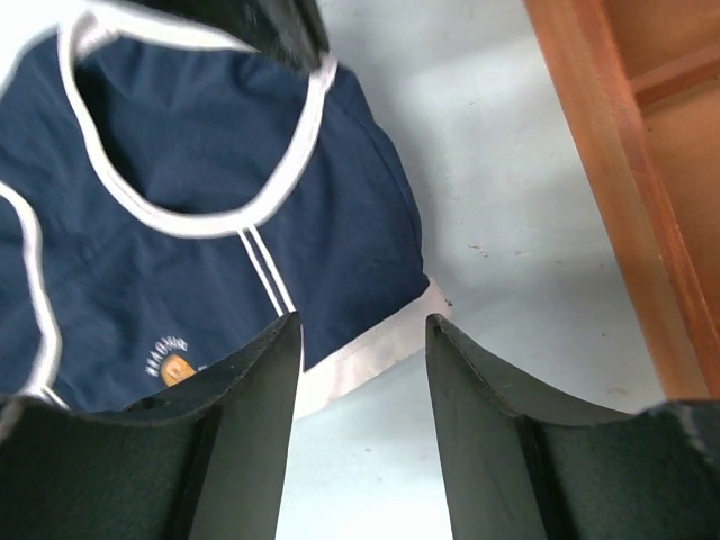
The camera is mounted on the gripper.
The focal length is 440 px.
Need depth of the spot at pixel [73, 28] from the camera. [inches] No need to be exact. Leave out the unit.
8
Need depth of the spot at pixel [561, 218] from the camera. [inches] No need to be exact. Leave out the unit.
6
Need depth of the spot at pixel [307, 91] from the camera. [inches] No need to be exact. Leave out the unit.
7
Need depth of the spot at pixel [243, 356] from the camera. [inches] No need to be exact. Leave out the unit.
4
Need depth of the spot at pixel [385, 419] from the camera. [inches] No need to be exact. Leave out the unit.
8
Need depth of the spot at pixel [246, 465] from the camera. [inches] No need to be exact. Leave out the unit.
3
